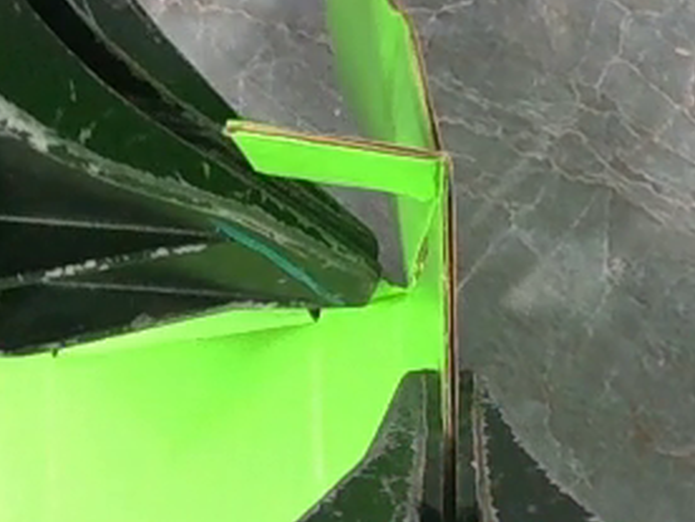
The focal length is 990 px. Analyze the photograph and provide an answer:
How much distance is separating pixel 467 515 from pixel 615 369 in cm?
12.7

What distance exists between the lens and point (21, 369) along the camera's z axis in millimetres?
276

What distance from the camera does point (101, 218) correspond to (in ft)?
0.586

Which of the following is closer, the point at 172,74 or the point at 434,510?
the point at 434,510

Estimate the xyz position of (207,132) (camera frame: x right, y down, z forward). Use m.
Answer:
(-0.024, -0.023, 0.178)

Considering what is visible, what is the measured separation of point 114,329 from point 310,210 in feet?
0.151

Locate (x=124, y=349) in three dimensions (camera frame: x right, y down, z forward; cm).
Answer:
(-5.8, 2.3, 26.6)

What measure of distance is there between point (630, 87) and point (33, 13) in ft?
0.407

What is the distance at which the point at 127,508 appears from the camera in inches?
10.15

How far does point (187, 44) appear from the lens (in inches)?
10.16

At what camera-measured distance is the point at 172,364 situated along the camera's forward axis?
0.849 ft

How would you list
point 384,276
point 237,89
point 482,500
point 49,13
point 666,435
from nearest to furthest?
point 482,500
point 49,13
point 666,435
point 384,276
point 237,89

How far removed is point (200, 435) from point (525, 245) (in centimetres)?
9.5

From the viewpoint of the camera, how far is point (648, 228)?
0.692 ft

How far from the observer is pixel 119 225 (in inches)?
7.12

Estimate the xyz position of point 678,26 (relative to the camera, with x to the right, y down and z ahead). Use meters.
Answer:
(0.073, -0.052, 0.210)

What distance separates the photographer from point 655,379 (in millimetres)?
209

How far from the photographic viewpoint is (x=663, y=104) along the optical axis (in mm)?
211

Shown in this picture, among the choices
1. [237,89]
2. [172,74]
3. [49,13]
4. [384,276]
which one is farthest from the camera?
[237,89]

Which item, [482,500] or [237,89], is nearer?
[482,500]

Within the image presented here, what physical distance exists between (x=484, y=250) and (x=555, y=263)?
0.055 feet

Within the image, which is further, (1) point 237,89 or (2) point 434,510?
(1) point 237,89

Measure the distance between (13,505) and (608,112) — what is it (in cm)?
18.5
